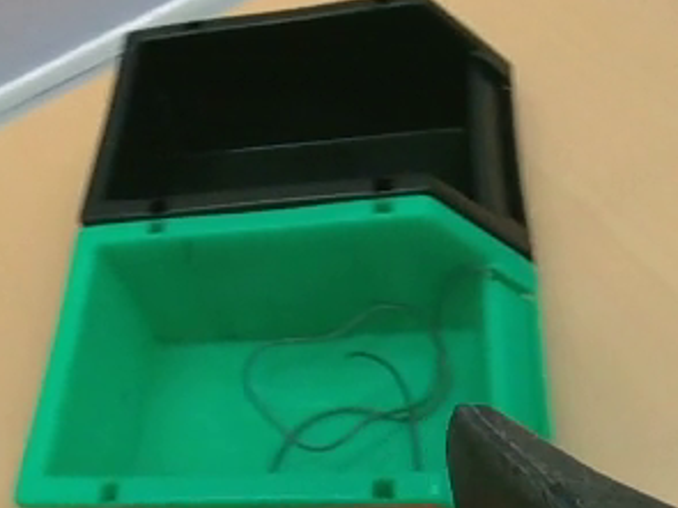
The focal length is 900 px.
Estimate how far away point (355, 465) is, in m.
0.36
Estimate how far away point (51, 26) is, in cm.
55.0
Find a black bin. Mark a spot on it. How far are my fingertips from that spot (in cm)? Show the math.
Where the fingertips would meet: at (214, 421), depth ~ 14.9 cm
Black bin: at (352, 97), depth ~ 43.8 cm
Ahead = object depth - fingertip depth = 43.8 - 14.9 = 28.9 cm
Right of the fingertips ~ 5.6 cm
Down from the fingertips ~ -12.6 cm
Distance = sqrt(ahead**2 + right**2 + down**2) = sqrt(28.9**2 + 5.6**2 + (-12.6)**2) = 32.0 cm
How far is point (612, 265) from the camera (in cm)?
38.8
